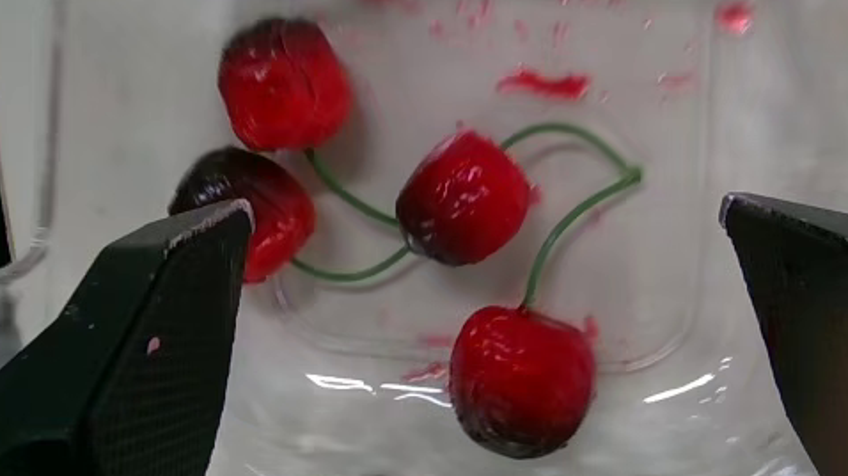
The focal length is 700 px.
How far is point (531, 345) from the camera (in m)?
0.141
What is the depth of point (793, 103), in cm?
14.7
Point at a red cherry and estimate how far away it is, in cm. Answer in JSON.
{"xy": [524, 370], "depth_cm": 13.8}
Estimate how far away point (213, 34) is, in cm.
16.3
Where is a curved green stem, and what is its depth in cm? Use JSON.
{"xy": [634, 174], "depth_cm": 15.2}
